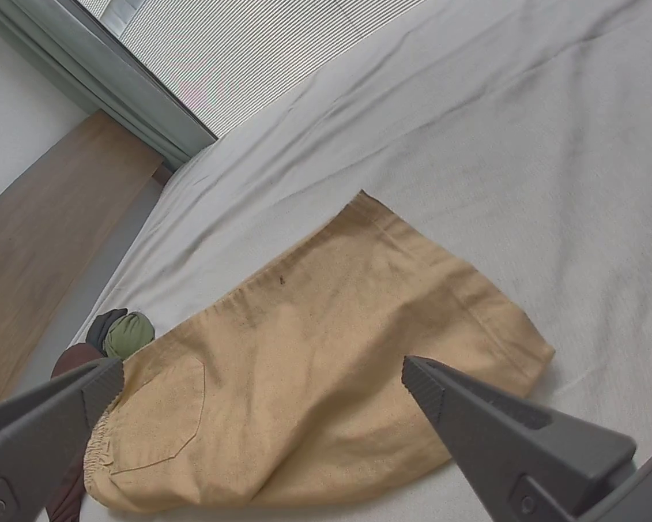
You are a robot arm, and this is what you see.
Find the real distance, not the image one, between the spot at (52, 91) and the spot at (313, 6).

Best guess: 118.9 cm.

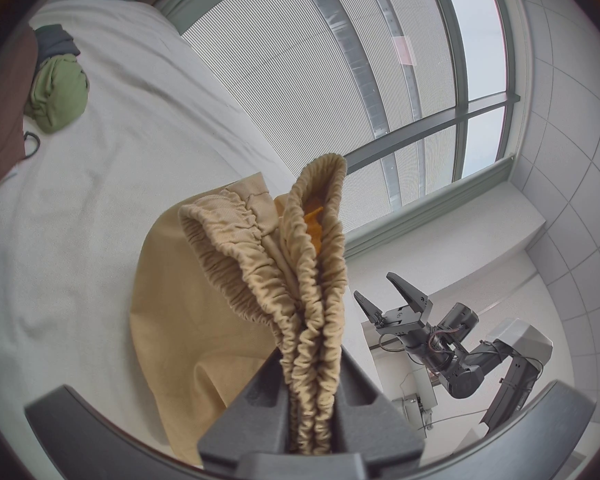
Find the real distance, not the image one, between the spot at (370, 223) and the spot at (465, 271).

Best guess: 121.1 cm.

